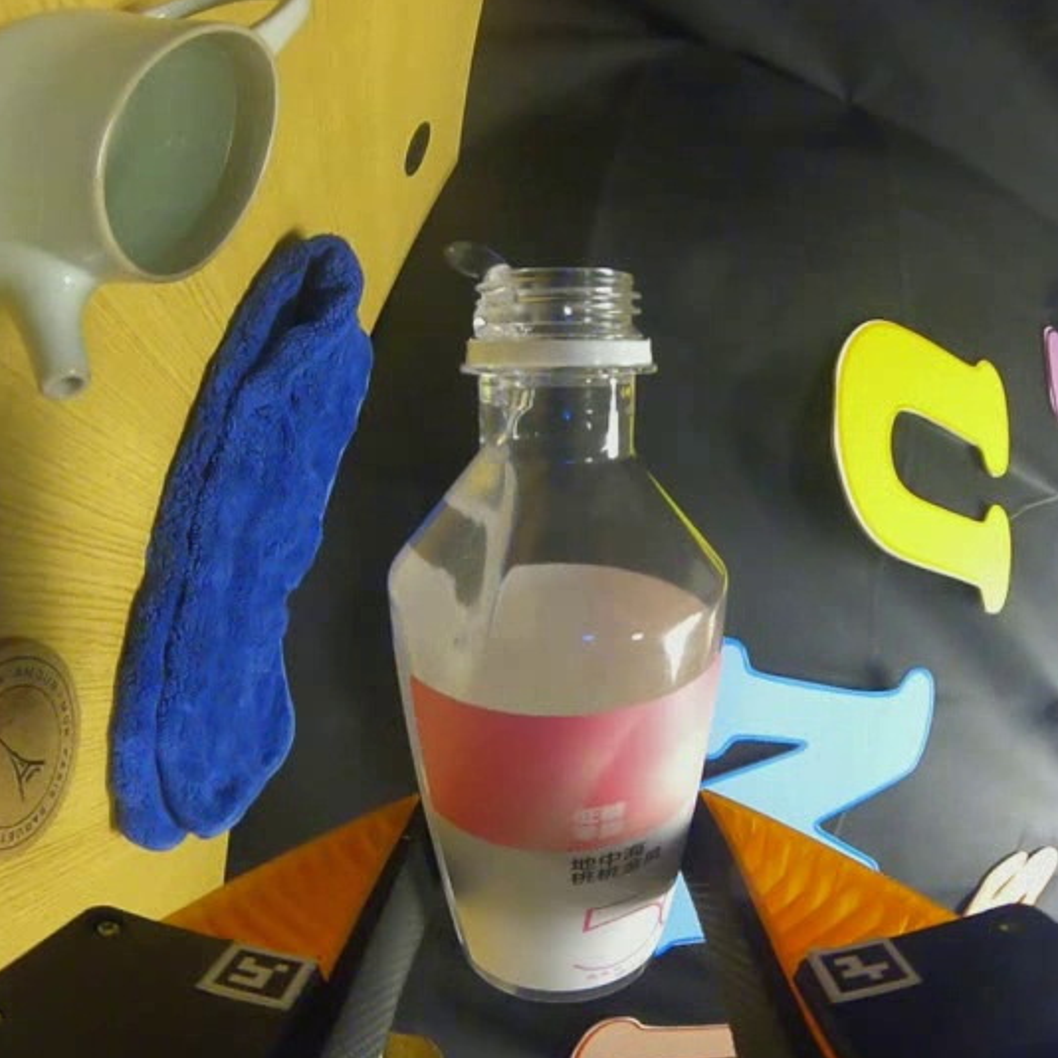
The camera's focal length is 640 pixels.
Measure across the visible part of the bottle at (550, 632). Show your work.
Real span ≈ 5.0 cm
Endpoints: (393, 626), (719, 640)
Span in the image = sqrt((719 - 393)^2 + (640 - 626)^2) = 326 px
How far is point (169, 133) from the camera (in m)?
0.09
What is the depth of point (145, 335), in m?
0.19
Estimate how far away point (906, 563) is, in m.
0.61
